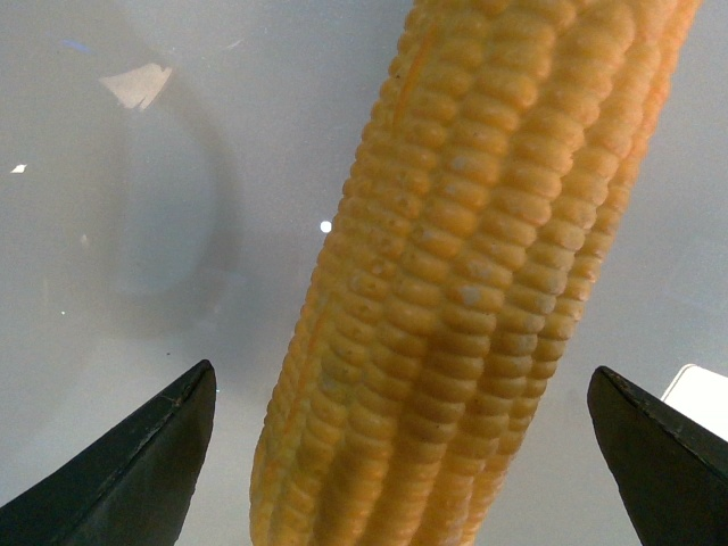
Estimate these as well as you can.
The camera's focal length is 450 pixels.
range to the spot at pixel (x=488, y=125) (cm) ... 6
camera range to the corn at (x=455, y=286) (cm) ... 7
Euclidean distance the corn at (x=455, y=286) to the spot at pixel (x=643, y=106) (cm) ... 4
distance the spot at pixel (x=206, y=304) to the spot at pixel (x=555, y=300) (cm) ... 10
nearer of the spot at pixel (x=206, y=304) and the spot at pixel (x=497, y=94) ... spot at pixel (x=497, y=94)
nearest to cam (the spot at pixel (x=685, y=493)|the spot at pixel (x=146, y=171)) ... spot at pixel (x=685, y=493)
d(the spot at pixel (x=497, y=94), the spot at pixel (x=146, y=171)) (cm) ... 10
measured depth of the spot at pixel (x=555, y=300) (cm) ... 7
